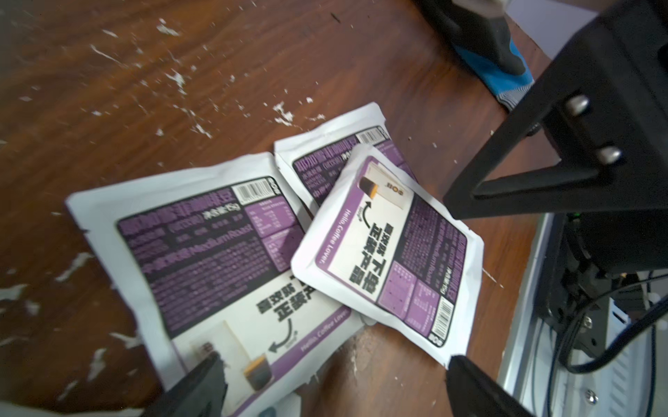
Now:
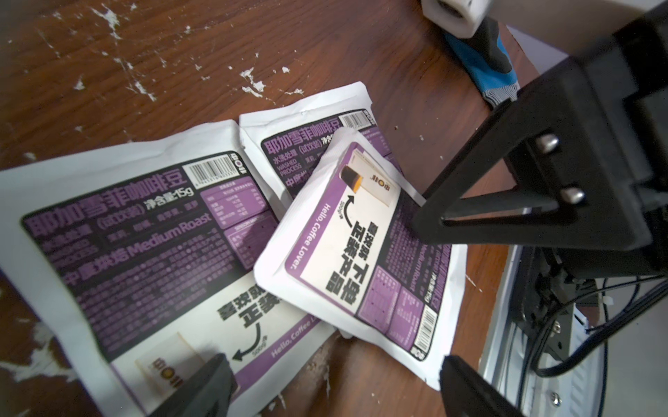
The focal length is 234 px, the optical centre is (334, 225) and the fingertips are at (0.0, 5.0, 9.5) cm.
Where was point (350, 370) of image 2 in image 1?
[374, 354]
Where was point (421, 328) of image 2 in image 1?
[438, 317]
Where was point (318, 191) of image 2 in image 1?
[340, 198]
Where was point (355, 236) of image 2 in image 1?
[373, 235]
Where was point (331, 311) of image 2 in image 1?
[355, 300]
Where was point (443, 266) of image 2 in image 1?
[458, 262]
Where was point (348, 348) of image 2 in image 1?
[372, 335]
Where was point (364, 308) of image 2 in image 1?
[383, 296]
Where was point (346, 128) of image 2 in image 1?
[362, 144]
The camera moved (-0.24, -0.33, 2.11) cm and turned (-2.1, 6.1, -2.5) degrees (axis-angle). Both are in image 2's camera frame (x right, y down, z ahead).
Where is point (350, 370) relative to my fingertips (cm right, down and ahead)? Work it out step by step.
Match in image 1: (374, 354)
Lens distortion: small
Without the rotation = (374, 354) rotated by (2.1, -6.1, 2.5) degrees = (343, 343)
Disparity in y = 343 - 370 = -27 px
Pixels from centre = 343 - 225 = 118 px
Depth = (focal length · move down - pixels from centre · move ahead) / disparity = (234 · (-0.33) - 118 · 2.11) / (-27) = (-77.22 - 248.98) / (-27) = -326.2 / (-27) = 12.1 cm
Right of the camera ≈ 0.8 cm
Down from the camera ≈ 6.9 cm
Offset = (right, down, depth) - fingertips = (0.8, 6.9, 12.1) - (0.0, 5.0, 9.5) = (0.8, 1.9, 2.6) cm
Between the fingers? no
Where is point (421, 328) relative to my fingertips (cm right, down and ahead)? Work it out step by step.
Match in image 1: (438, 317)
Lens distortion: small
Without the rotation = (438, 317) rotated by (2.1, -6.1, 2.5) degrees = (405, 308)
Disparity in y = 308 - 328 = -20 px
Pixels from centre = 308 - 225 = 83 px
Depth = (focal length · move down - pixels from centre · move ahead) / disparity = (234 · (-0.33) - 83 · 2.11) / (-20) = (-77.22 - 175.13) / (-20) = -252.35 / (-20) = 12.6 cm
Right of the camera ≈ 4.7 cm
Down from the camera ≈ 5.1 cm
Offset = (right, down, depth) - fingertips = (4.7, 5.1, 12.6) - (0.0, 5.0, 9.5) = (4.7, 0.1, 3.1) cm
Between the fingers? no
